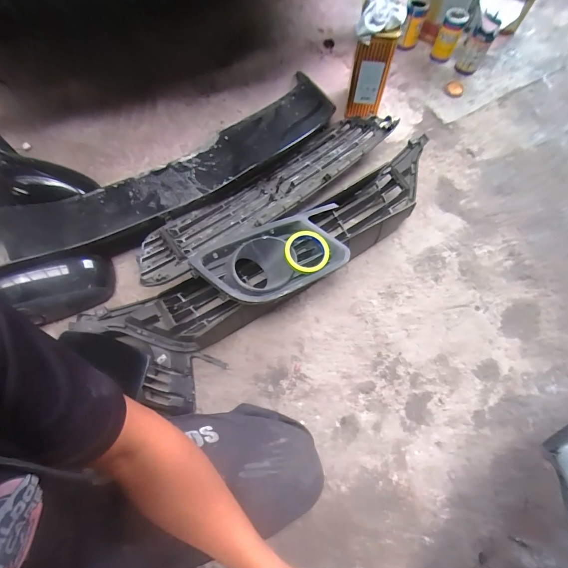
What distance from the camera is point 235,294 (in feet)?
2.059

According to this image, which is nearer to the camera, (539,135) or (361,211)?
(361,211)

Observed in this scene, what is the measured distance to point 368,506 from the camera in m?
0.668

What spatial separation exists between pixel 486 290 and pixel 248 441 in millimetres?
741

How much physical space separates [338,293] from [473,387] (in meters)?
0.395

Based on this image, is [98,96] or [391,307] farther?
[98,96]

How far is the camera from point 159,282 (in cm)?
62.5

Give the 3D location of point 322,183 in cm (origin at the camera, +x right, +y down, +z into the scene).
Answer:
(10.1, -26.2, 82.9)

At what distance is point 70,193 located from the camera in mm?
769

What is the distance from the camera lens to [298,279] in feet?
2.228

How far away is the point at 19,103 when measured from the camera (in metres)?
1.018

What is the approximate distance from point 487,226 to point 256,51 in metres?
1.002

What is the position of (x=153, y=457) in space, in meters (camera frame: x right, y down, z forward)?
(-0.142, 0.189, 0.345)

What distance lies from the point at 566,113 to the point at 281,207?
106.1 cm

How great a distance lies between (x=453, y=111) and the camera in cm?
103.1

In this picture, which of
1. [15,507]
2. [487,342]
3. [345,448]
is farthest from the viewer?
[487,342]

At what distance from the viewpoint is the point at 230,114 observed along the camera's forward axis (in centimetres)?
105.1

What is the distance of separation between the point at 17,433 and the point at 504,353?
941 millimetres

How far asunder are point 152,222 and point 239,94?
1.951 ft

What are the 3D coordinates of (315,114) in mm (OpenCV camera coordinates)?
(89, -476, 886)

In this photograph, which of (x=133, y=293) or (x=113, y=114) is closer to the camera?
(x=133, y=293)

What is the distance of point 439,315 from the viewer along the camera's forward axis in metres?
0.812

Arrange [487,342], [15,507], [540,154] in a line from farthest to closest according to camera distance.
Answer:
1. [540,154]
2. [487,342]
3. [15,507]
